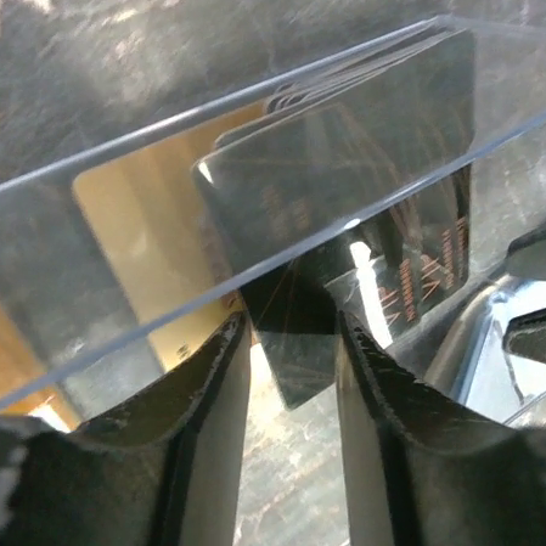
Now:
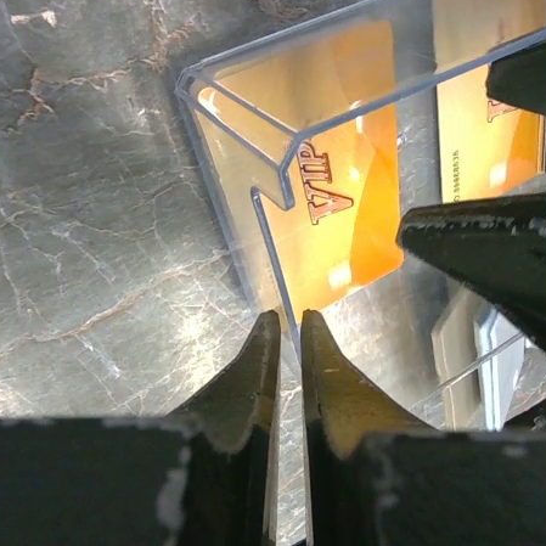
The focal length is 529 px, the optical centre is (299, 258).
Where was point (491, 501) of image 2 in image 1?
on the gripper
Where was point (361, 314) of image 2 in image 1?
[318, 428]
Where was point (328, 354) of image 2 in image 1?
on the gripper
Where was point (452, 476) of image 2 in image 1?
on the gripper
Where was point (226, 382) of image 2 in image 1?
on the gripper
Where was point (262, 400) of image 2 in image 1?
on the gripper
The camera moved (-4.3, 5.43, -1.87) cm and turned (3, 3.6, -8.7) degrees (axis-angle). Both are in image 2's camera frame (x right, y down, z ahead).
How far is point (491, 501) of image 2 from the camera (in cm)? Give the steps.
In image 1: it moves with the camera, so can't triangulate
Depth by eye ≈ 3.1 cm
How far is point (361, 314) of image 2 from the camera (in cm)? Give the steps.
In image 1: (318, 428)
Lens distortion: small
With the camera's turn undone = (318, 428) rotated by (-3, -3.6, 8.7) degrees = (256, 458)
Parallax in y = 458 − 314 = 144 px
Pixels from centre = 458 − 258 = 200 px
Depth = (focal length × move down − pixels from centre × move ahead) / parallax = (529 × 5.43 − 200 × (-1.87)) / 144 = (2872.47 − (-374)) / 144 = 3246.47 / 144 = 22.5 cm
